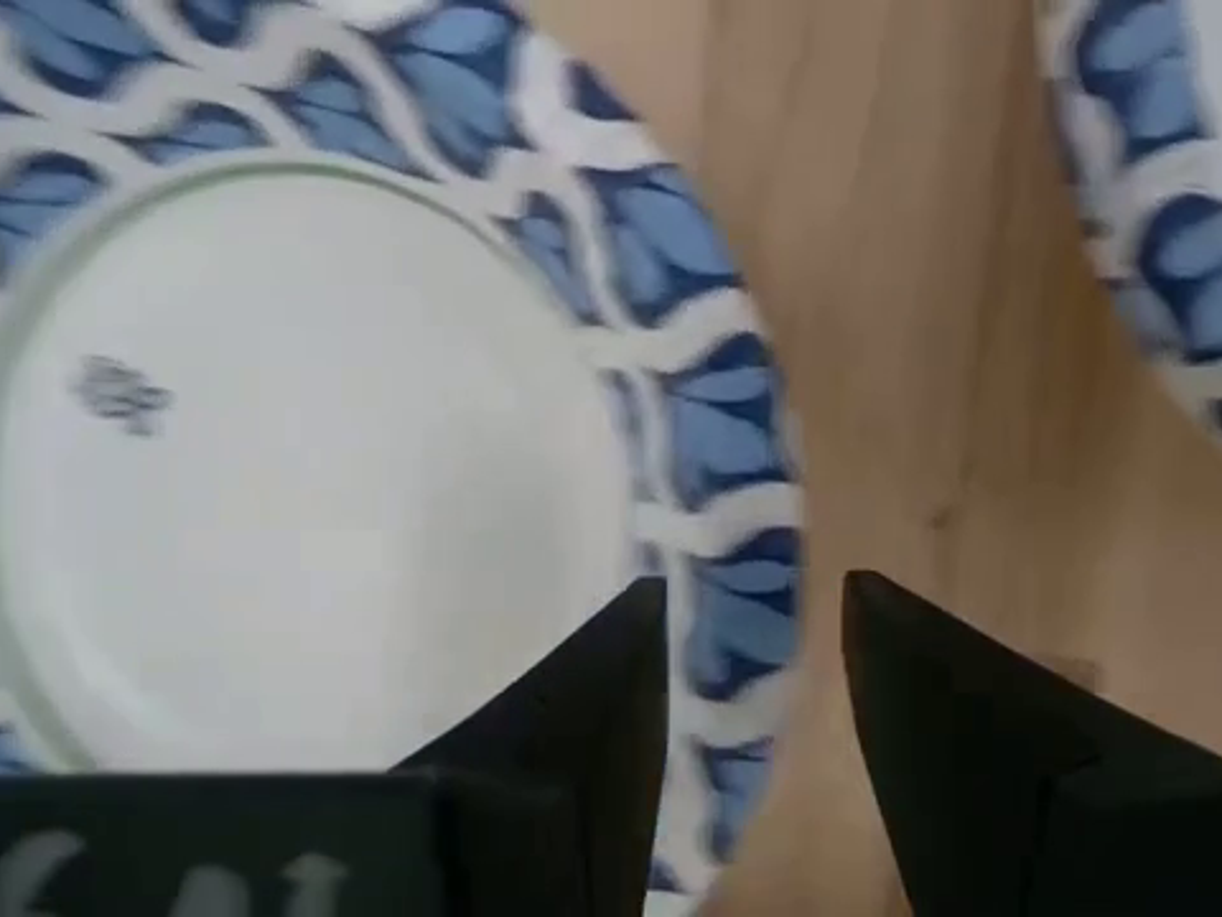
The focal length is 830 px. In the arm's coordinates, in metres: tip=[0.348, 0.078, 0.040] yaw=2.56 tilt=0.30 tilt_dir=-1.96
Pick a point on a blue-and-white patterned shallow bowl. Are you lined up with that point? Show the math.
Blue-and-white patterned shallow bowl: pixel (47, 110)
Going straight down, the gripper lands at: (750, 601)
Offset right in the image ~ -0.107 m
Offset up in the image ~ 0.073 m
Image right, in the arm's axes = (cos(yaw), sin(yaw)) = (cos(2.56), sin(2.56)) = (-0.836, 0.549)
Image up, in the arm's axes = (-sin(yaw), cos(yaw)) = (-0.549, -0.836)
Move = offset right * image right + offset up * image up = -0.107 * (-0.836, 0.549) + 0.073 * (-0.549, -0.836) = (0.049, -0.120) m
New position = tip + move = (0.348, 0.078) + (0.049, -0.120) = (0.397, -0.042) m
Distance to move = sqrt(0.049**2 + (-0.120)**2) = 0.130 m
Lined up (within 0.02 m)? 0.130 >= 0.02, so no
